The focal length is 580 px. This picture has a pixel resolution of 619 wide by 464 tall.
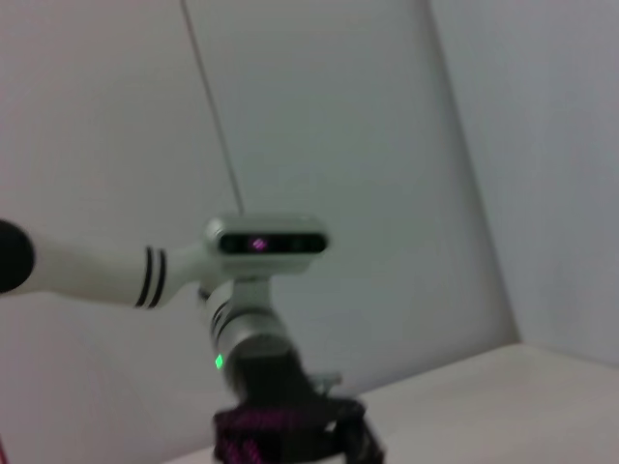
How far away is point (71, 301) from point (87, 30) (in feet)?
1.173

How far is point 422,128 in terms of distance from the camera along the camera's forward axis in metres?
0.886

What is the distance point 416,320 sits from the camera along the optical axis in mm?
893

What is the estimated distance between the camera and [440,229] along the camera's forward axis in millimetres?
901

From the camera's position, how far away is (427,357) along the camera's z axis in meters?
0.893

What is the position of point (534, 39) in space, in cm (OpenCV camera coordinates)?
(25.4, -22.6, 68.7)

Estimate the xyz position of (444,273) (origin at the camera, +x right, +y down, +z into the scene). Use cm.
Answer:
(19.8, 6.1, 90.2)

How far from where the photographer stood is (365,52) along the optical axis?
2.813ft

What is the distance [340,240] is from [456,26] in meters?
0.346

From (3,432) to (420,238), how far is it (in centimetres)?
62.9

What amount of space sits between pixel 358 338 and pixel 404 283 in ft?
0.359

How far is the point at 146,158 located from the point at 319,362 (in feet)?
1.251

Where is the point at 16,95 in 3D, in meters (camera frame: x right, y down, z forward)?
(-0.385, -0.179, 0.762)

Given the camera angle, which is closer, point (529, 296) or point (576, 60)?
point (576, 60)

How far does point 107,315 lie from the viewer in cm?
79.8

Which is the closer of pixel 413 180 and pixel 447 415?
pixel 447 415

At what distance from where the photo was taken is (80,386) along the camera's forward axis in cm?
78.6

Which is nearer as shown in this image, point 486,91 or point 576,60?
point 576,60

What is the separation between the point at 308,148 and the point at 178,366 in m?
0.361

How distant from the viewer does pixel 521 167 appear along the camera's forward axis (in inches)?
30.83

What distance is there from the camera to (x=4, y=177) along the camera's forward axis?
2.502ft
